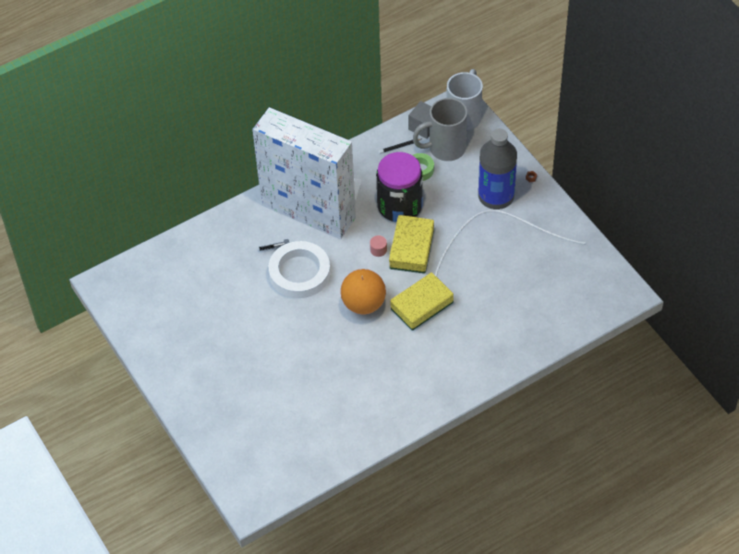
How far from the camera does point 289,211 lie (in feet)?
10.726

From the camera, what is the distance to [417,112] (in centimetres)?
337.0

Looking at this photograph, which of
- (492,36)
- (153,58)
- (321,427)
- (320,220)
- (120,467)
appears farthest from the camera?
(492,36)

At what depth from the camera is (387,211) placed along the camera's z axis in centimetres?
325.0

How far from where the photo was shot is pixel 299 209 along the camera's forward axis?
3244mm

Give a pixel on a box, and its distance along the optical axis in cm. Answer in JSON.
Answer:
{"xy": [305, 173], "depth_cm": 314.2}

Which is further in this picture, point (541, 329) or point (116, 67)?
point (116, 67)

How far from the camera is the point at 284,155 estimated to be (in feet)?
10.282

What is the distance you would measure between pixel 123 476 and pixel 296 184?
85.1cm

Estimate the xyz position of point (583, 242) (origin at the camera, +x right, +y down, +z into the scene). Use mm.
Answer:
(393, -64, 3231)

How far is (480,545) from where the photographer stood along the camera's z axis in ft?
11.676

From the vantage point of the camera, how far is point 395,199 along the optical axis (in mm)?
3211

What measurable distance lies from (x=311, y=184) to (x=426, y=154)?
0.287 metres

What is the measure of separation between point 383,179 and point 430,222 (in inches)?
4.86

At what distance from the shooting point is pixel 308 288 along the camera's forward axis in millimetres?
3162

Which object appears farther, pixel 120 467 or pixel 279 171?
pixel 120 467

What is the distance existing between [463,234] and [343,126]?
2.583 ft

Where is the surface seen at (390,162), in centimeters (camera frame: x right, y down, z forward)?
(3.8, -20.8, 320.8)
